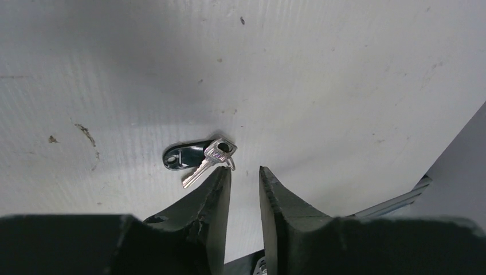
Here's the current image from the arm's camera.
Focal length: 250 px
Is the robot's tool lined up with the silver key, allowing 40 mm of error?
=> yes
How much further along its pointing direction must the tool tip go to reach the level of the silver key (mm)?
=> About 32 mm.
